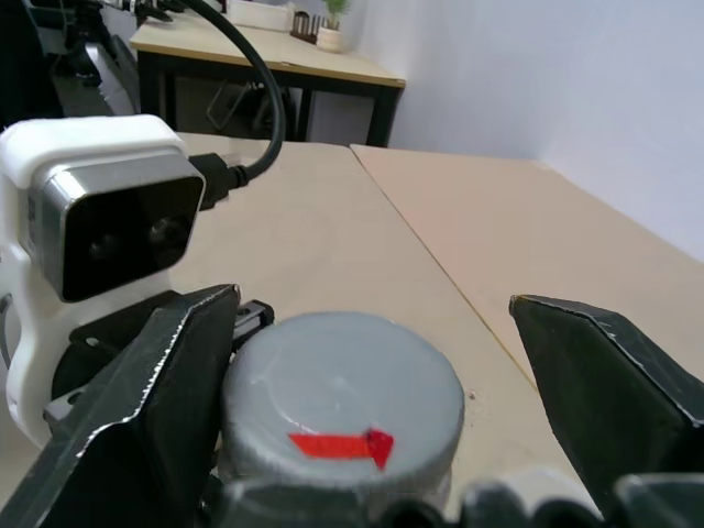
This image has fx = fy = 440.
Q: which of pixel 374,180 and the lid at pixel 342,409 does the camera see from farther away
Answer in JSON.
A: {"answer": "pixel 374,180"}
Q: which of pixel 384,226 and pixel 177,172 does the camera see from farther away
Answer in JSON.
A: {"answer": "pixel 384,226"}
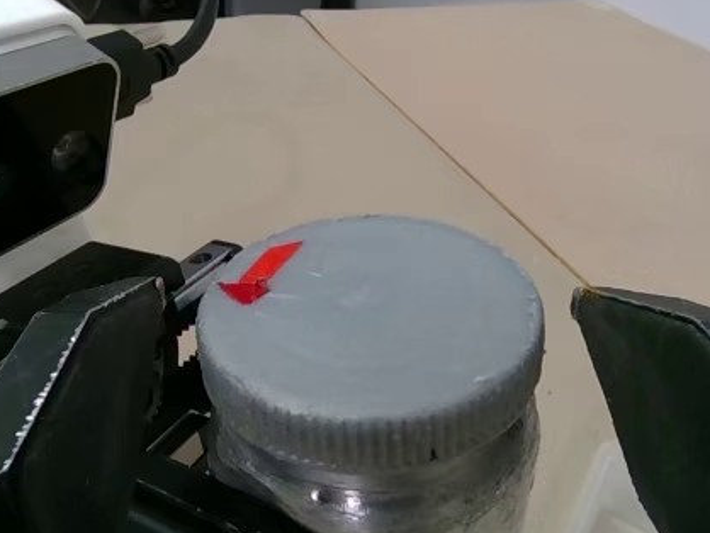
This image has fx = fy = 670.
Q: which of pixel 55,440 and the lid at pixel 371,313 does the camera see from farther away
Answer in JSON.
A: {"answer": "lid at pixel 371,313"}
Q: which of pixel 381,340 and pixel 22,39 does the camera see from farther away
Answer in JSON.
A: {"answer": "pixel 22,39"}
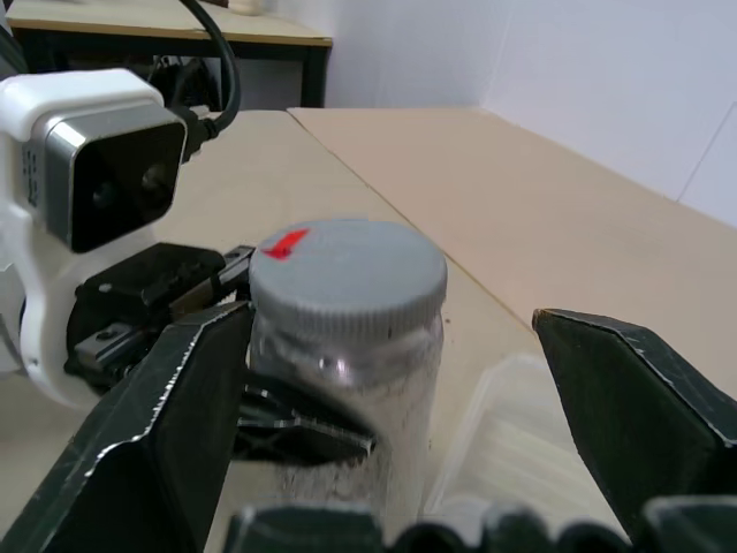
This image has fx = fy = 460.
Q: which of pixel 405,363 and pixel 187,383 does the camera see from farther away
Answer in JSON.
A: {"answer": "pixel 405,363"}
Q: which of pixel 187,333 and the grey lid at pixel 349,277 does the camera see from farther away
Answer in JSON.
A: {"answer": "grey lid at pixel 349,277"}
